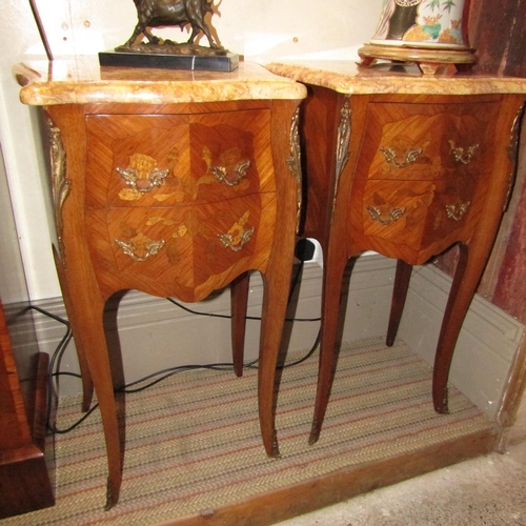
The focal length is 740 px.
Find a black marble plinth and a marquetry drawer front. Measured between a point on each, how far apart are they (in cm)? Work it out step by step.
Black marble plinth: at (170, 61), depth ≈ 116.9 cm
Marquetry drawer front: at (181, 245), depth ≈ 113.7 cm
Gap across the image ≈ 29.4 cm
Depth gap = 116.9 - 113.7 = 3.2 cm
Total distance = √(gap across the image² + depth gap²) = √(29.4² + 3.2²) = 29.6 cm
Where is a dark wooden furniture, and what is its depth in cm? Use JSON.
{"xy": [172, 205], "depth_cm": 110.2}
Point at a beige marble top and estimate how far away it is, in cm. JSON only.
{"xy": [145, 84], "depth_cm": 102.0}
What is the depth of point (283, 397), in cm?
162.5
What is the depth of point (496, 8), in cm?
145.4
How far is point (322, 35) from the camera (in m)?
1.54
